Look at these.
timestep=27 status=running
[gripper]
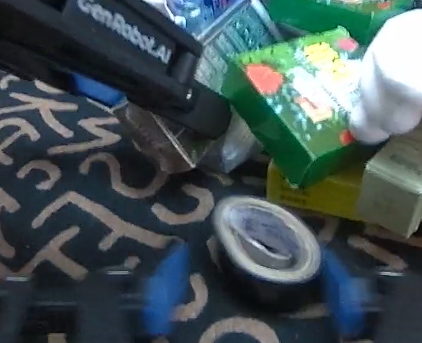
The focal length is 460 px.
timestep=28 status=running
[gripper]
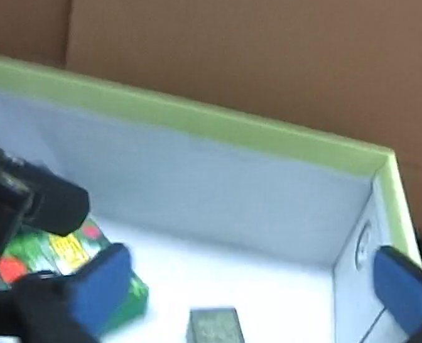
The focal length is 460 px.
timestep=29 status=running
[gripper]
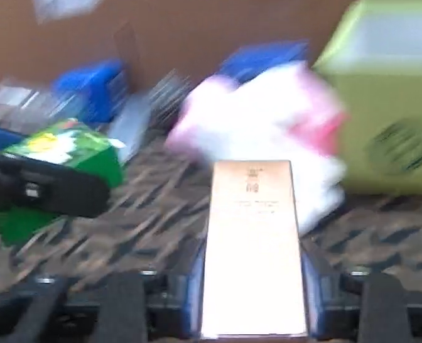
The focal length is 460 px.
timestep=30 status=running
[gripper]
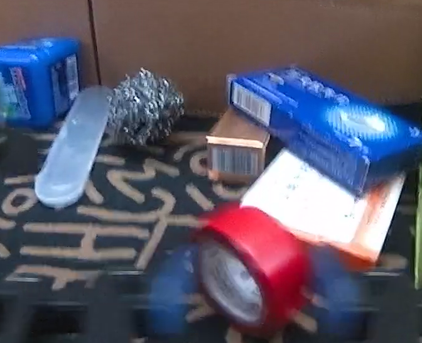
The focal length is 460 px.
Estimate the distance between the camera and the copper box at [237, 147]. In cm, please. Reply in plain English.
About 24.3 centimetres from the camera.
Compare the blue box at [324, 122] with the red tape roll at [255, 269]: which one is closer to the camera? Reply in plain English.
The red tape roll is nearer.
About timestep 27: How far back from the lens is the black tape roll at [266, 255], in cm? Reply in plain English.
I'd estimate 15.1 centimetres.
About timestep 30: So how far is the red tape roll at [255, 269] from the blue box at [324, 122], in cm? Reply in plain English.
Around 12.0 centimetres, point to point.
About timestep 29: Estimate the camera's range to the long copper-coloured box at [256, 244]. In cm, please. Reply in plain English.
About 12.2 centimetres.
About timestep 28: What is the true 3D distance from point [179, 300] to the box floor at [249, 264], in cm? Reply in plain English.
Roughly 4.5 centimetres.
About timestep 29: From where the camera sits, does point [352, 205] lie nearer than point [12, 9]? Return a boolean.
true
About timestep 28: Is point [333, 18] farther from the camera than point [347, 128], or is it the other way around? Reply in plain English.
Point [347, 128] is farther.
